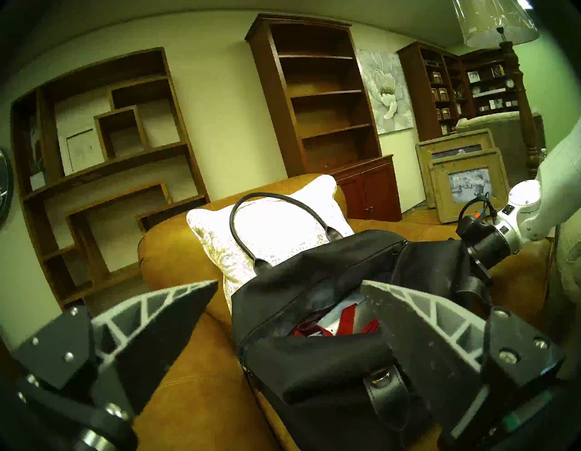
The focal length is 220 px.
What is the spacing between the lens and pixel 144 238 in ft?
2.290

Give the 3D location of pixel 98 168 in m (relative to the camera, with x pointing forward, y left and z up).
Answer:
(1.100, 1.091, 0.317)

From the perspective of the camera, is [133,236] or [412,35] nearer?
[133,236]

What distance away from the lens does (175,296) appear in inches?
3.14

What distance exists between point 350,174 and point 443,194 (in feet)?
3.448

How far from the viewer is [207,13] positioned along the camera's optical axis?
1.509 metres

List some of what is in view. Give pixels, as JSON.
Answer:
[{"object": "bag", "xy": [330, 362]}]

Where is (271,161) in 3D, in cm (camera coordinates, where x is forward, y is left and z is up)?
(188.8, 14.7, 54.1)

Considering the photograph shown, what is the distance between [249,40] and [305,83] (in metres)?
0.611

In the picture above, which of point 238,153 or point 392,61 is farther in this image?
point 392,61

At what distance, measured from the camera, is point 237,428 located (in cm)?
28.4

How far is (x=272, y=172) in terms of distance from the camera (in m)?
1.899

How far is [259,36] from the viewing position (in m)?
1.529

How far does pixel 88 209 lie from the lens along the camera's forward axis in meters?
1.127

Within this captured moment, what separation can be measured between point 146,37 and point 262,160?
4.361 ft

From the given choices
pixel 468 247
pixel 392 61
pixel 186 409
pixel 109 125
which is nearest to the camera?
pixel 186 409

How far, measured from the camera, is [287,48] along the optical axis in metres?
1.784

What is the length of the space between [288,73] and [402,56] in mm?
1912
